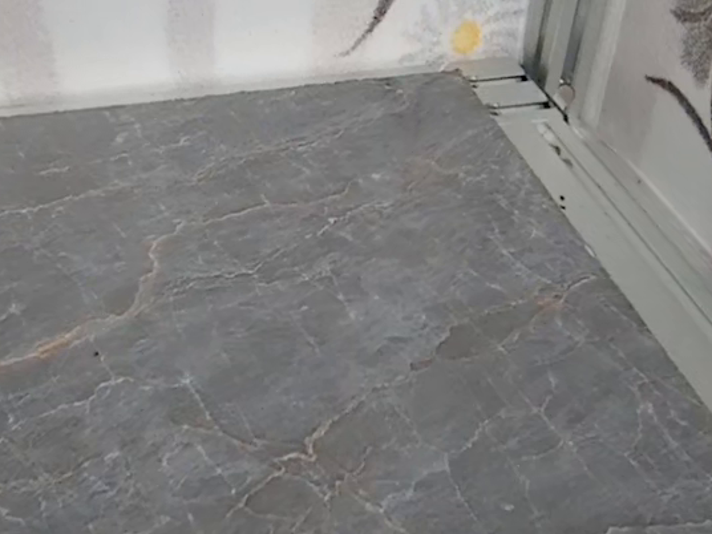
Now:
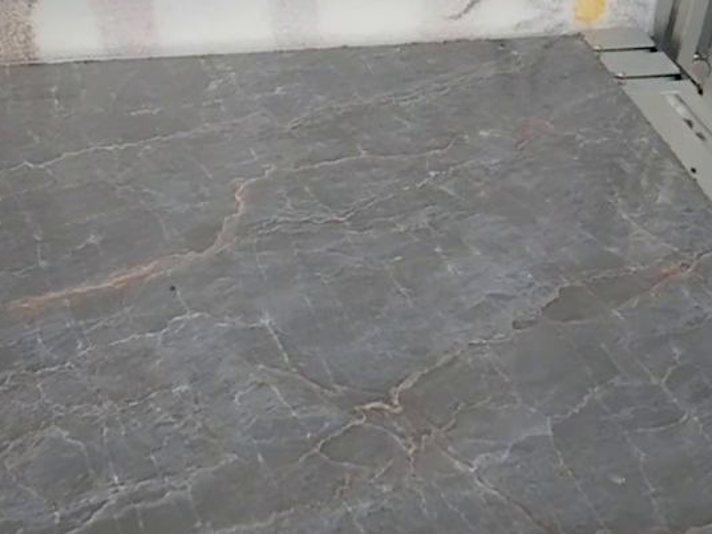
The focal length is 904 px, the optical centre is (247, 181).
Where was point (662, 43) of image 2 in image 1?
[530, 70]
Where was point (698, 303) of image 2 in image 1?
[568, 333]
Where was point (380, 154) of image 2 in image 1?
[282, 203]
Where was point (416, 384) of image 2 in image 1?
[327, 432]
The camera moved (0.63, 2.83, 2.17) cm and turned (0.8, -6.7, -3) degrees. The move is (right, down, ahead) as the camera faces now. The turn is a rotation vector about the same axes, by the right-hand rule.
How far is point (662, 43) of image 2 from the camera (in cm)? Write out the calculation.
Match in image 1: (530, 70)
Lens distortion: small, but non-square pixels can throw off triangulation
Depth by eye ~ 52.0 cm
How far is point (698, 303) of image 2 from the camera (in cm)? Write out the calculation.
Match in image 1: (568, 333)
Lens distortion: small, but non-square pixels can throw off triangulation
Depth by eye ~ 31.4 cm
